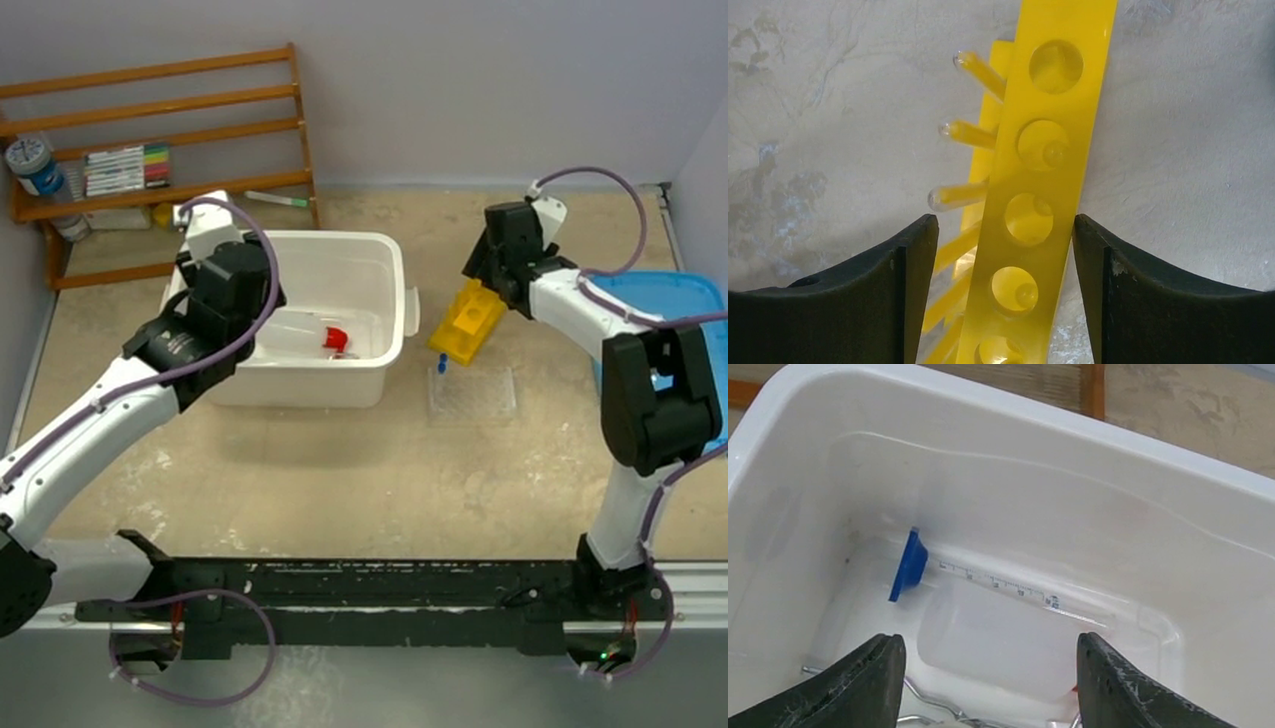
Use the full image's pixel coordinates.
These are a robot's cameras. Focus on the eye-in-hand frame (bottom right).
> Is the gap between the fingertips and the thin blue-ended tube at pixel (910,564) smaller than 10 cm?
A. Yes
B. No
B
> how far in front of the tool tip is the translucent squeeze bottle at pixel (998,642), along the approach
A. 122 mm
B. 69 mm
A
